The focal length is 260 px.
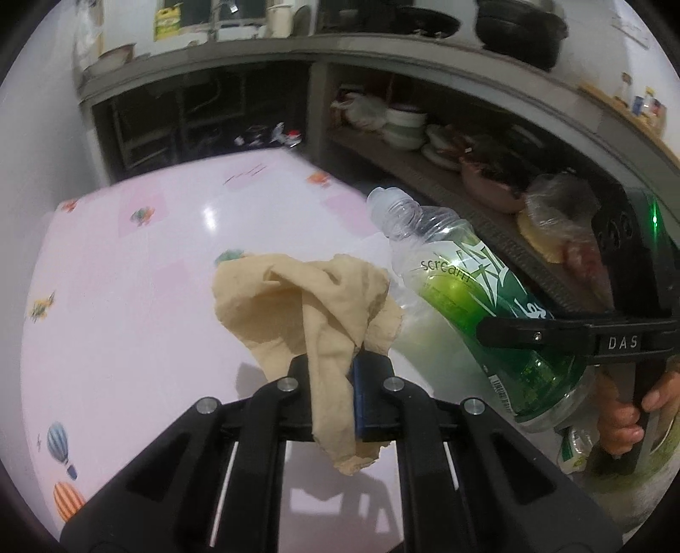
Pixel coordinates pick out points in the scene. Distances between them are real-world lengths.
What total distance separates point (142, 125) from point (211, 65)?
62.4 centimetres

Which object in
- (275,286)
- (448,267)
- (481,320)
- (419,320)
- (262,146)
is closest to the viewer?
(275,286)

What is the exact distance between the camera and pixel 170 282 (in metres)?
0.242

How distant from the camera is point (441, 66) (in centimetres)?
44.5

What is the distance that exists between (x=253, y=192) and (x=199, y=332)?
24.5cm

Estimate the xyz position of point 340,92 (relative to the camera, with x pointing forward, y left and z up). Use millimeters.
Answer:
(910, 9, 750)

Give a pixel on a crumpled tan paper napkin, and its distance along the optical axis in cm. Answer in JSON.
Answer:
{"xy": [306, 298], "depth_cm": 10.7}

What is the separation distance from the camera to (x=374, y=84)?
962mm

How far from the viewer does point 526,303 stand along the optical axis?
0.145m

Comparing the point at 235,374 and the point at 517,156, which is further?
the point at 517,156

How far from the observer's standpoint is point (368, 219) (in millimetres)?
351

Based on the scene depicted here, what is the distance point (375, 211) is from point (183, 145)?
143.7cm

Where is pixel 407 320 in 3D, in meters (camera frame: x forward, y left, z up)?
(0.244, -0.063, -0.047)

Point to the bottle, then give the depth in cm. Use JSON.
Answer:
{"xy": [459, 298], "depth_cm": 15.7}

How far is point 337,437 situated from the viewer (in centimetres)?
7.0

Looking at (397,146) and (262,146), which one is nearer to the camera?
(397,146)

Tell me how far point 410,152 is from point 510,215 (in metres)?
0.432

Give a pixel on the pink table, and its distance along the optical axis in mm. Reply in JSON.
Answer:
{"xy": [128, 298], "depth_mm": 218}

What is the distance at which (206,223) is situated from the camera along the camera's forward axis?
12.43 inches

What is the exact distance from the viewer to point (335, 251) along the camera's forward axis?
0.301 m
